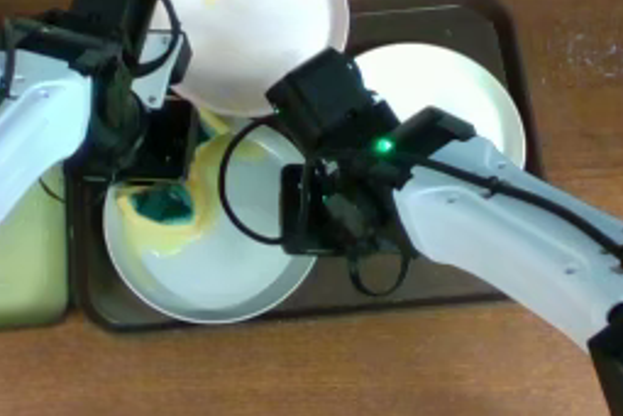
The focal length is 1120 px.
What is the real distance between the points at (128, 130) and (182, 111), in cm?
6.5
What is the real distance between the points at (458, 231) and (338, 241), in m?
0.224
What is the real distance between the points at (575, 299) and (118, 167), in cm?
40.8
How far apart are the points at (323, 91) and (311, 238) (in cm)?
14.9
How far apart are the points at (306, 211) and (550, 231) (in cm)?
30.1
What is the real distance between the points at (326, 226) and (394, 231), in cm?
15.0
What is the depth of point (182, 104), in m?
0.852
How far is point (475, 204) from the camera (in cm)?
58.7
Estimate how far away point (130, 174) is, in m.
0.845
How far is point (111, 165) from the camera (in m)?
0.823
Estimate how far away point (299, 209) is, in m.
0.824
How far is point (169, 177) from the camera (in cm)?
83.6
